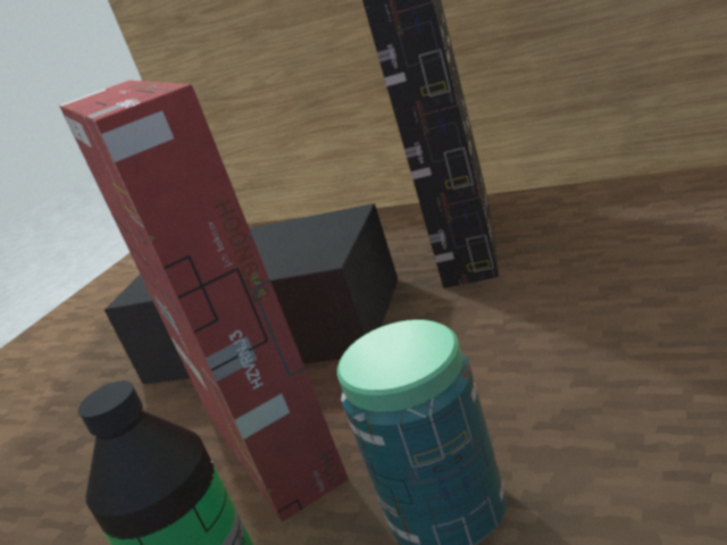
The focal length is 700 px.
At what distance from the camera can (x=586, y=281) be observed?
0.653 m

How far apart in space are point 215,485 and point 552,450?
22.5 centimetres

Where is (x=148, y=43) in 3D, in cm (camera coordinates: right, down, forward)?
(-35.8, -38.1, 117.2)

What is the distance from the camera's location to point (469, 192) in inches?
26.40

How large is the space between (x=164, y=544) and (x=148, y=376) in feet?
1.212

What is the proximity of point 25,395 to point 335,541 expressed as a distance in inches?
19.26

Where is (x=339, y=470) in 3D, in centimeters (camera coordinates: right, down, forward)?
(-1.7, 14.1, 50.0)

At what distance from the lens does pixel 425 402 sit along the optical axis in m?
0.376

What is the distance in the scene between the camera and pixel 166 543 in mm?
371

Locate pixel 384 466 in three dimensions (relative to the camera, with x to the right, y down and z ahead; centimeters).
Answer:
(1.2, 10.9, 39.5)

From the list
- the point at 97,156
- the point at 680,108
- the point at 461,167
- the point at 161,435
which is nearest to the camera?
the point at 161,435

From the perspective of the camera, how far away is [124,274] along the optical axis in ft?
3.477

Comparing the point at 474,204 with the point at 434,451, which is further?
the point at 474,204

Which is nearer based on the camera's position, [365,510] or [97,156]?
[97,156]

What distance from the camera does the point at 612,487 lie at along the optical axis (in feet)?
1.413

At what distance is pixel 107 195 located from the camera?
508 millimetres

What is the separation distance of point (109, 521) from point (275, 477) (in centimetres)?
13.2

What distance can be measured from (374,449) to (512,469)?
125 millimetres

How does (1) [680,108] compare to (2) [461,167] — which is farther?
(1) [680,108]

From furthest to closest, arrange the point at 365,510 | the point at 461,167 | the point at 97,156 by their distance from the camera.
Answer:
the point at 461,167, the point at 365,510, the point at 97,156

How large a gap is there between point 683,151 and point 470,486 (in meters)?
0.701

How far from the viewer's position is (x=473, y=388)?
15.60 inches

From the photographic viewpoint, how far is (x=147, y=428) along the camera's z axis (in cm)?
37.4
